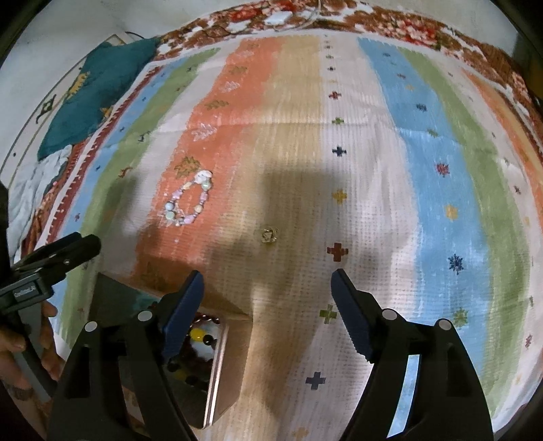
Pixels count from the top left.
is the point at (x=414, y=267) closer than 40 centimeters to the camera
Yes or no?
Answer: yes
How far does the point at (x=209, y=68) sit from the point at (x=414, y=267)? Round it.
Answer: 54 centimeters
Which is further into the scene, the point at (x=329, y=169) or the point at (x=231, y=346)?
Answer: the point at (x=329, y=169)
Out of the point at (x=425, y=207) and the point at (x=304, y=156), which is closer in?
Answer: the point at (x=425, y=207)
Find the real distance, not the image one, between the point at (x=304, y=156) and the point at (x=329, y=169). Round it.
Answer: 3 centimeters
what is distance of the point at (x=209, y=68) to the camera
Round it.
Answer: 38 centimeters
distance the point at (x=425, y=207) and the point at (x=231, y=346)
Round it.
Answer: 22 centimeters
From this vantage point, how far off is the point at (x=326, y=282)? Round it.
Answer: 17 centimeters
